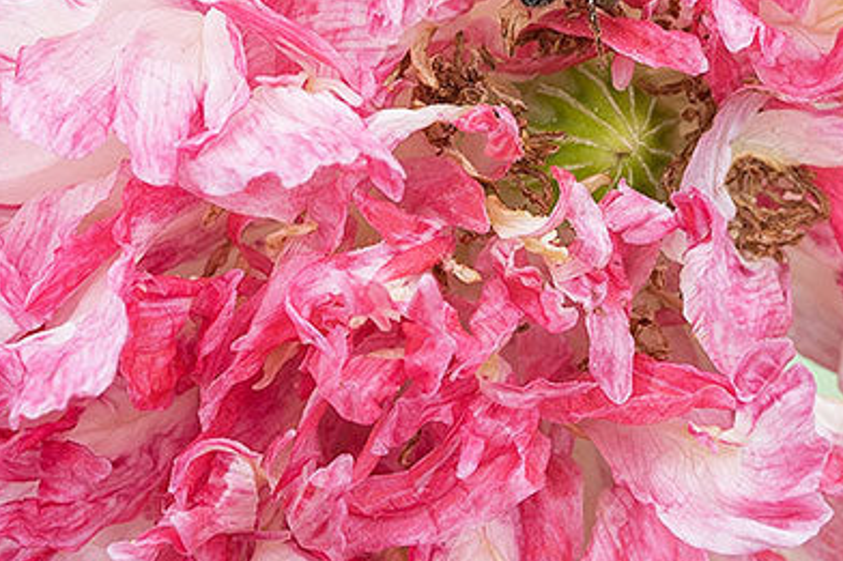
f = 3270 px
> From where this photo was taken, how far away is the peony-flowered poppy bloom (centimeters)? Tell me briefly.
Depth: 21.3 centimeters.
